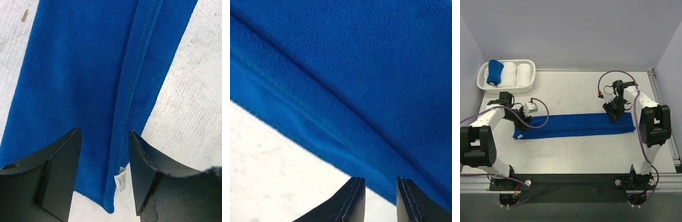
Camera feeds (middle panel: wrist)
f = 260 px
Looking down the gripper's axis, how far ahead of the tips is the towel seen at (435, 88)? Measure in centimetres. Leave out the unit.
4.4
